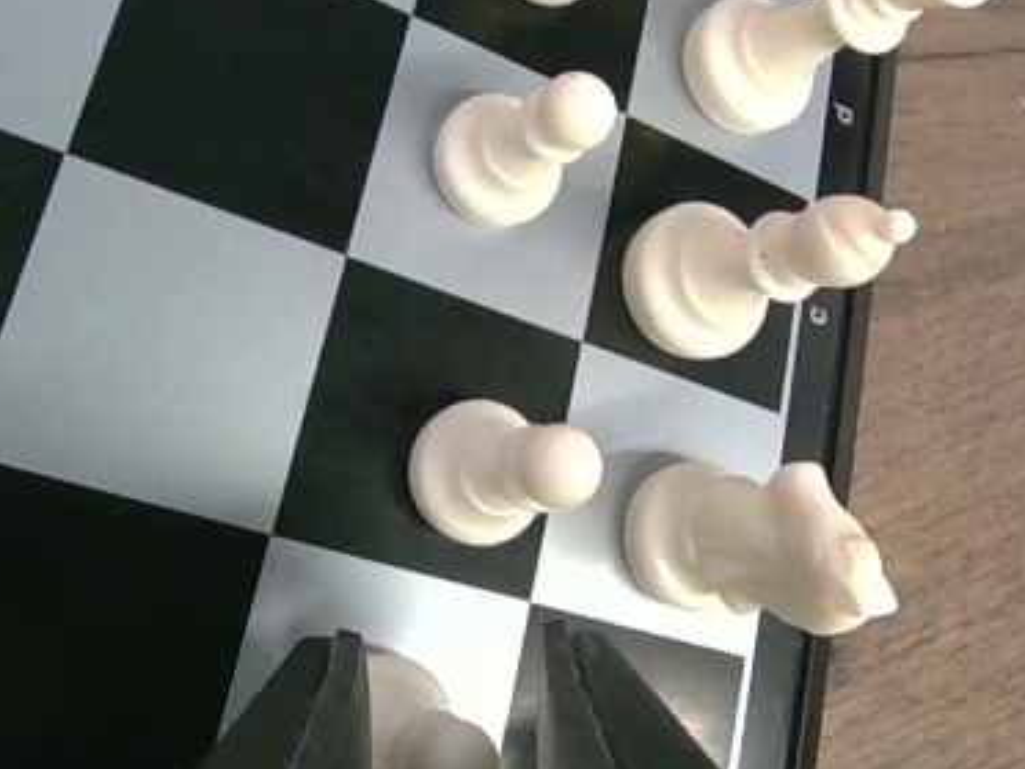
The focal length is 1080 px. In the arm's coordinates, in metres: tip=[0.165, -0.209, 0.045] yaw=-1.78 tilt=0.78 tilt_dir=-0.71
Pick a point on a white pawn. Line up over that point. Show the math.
White pawn: pixel (444, 759)
Where the gripper would land: (414, 686)
Gap right in the picture: about 0.001 m
Gap up in the picture: about -0.005 m
Picture right, in the arm's axes = (cos(yaw), sin(yaw)) = (cos(-1.78), sin(-1.78)) = (-0.208, -0.978)
Picture up, in the arm's axes = (-sin(yaw), cos(yaw)) = (0.978, -0.208)
Move = gap right * picture right + gap up * picture up = 0.001 * (-0.208, -0.978) + (-0.005) * (0.978, -0.208) = (-0.005, 0.000) m
Target = tip + move = (0.165, -0.209) + (-0.005, 0.000) = (0.160, -0.209) m
Distance to move = sqrt((-0.005)^2 + 0.000^2) = 0.005 m
Lined up before moving (within 0.02 m)? 0.005 < 0.02, so yes
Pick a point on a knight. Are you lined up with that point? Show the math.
Knight: pixel (753, 544)
Where the gripper would land: (414, 686)
Gap right in the picture: about 0.035 m
Gap up in the picture: about 0.014 m
Picture right, in the arm's axes = (cos(yaw), sin(yaw)) = (cos(-1.78), sin(-1.78)) = (-0.208, -0.978)
Picture up, in the arm's axes = (-sin(yaw), cos(yaw)) = (0.978, -0.208)
Move = gap right * picture right + gap up * picture up = 0.035 * (-0.208, -0.978) + 0.014 * (0.978, -0.208) = (0.006, -0.037) m
Target = tip + move = (0.165, -0.209) + (0.006, -0.037) = (0.171, -0.246) m
Distance to move = sqrt(0.006^2 + (-0.037)^2) = 0.037 m
Lined up (within 0.02 m)? 0.037 >= 0.02, so no
